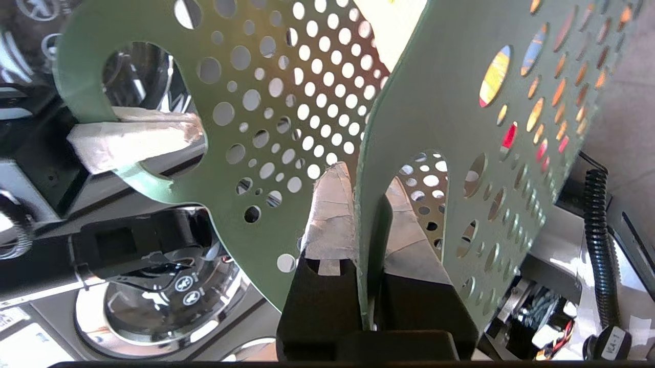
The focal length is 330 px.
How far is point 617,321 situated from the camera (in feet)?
1.380
